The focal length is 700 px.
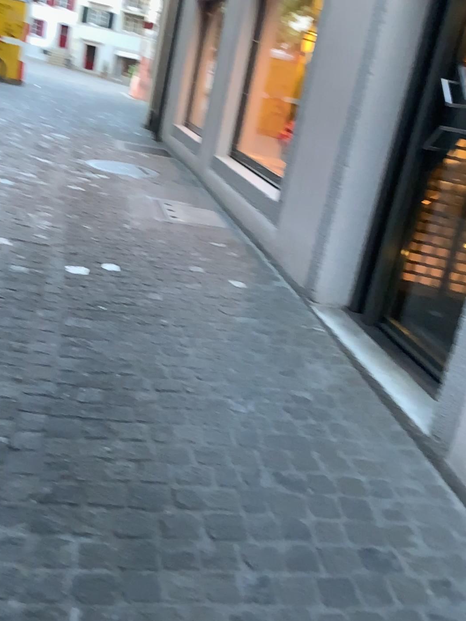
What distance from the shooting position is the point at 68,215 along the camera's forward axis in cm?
483

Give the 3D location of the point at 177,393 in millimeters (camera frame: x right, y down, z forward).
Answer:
(-201, 299, 2566)

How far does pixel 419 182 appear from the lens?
3.30m

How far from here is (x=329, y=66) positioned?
4.02 meters

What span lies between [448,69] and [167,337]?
70.1 inches

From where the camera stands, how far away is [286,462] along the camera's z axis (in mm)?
2258

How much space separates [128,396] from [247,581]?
0.92m

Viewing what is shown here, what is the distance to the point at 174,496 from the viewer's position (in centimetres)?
199

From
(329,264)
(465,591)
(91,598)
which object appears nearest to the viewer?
(91,598)

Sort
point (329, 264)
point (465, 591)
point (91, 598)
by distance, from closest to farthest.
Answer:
point (91, 598) < point (465, 591) < point (329, 264)

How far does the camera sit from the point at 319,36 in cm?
436

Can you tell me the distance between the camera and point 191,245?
15.3ft

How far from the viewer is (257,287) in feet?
13.0

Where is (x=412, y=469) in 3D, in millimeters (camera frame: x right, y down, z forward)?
(590, 521, 2358)

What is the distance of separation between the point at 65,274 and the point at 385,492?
6.82 ft

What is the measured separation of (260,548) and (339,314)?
76.5 inches

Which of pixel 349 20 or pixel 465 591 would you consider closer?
pixel 465 591

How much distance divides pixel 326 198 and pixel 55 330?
64.0 inches

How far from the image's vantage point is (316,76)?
4.29 metres

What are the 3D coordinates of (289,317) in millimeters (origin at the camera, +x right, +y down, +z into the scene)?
(290, 34, 3577)

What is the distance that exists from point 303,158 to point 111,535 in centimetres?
298

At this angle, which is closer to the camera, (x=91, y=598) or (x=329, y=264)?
(x=91, y=598)
